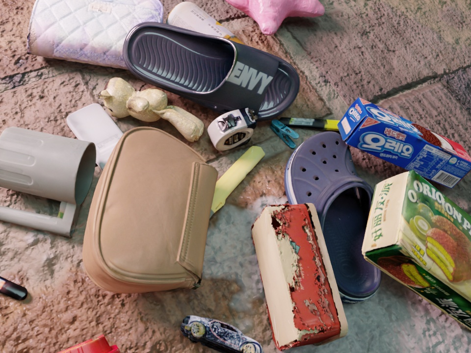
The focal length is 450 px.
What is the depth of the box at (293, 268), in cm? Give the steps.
Edges: (283, 204), (313, 344)
Physical span parallel to the image plane ~ 17.7 cm
Span in pixels = sqrt((313 - 283)**2 + (344 - 204)**2) = 143 px
Distance = focal length * physical span / span in pixels = 450 * 17.7 / 143 = 55.7 cm
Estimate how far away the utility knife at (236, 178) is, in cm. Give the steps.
Edges: (262, 149), (210, 213)
Physical span parallel to the image plane ~ 11.9 cm
Span in pixels = sqrt((262 - 210)**2 + (213 - 149)**2) = 82 px
Distance = focal length * physical span / span in pixels = 450 * 11.9 / 82 = 65.3 cm
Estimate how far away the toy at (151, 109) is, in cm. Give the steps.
Edges: (99, 93), (204, 127)
Physical span parallel to the image plane ~ 16.2 cm
Span in pixels = sqrt((204 - 99)**2 + (127 - 93)**2) = 110 px
Distance = focal length * physical span / span in pixels = 450 * 16.2 / 110 = 66.3 cm
